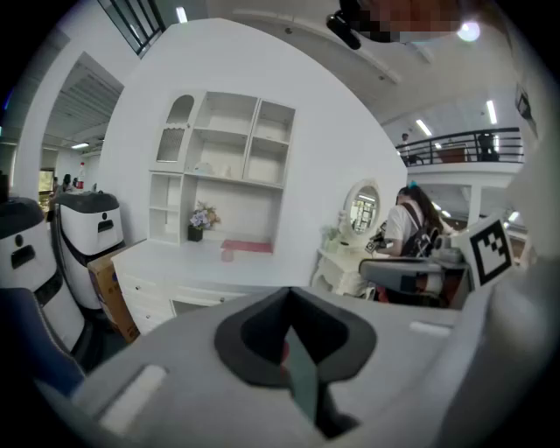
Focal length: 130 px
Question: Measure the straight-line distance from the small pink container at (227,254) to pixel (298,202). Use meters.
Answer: 0.731 m

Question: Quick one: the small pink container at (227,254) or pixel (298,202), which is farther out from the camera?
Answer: pixel (298,202)

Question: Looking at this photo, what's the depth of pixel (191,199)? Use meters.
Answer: 0.887 m

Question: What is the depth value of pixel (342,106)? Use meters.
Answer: 1.033 m

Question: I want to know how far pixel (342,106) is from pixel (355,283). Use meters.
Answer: 1.736 m

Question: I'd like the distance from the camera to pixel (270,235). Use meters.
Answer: 1.097 m

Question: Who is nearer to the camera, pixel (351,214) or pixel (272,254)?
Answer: pixel (272,254)

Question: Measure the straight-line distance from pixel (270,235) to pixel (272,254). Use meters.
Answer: 0.178 m

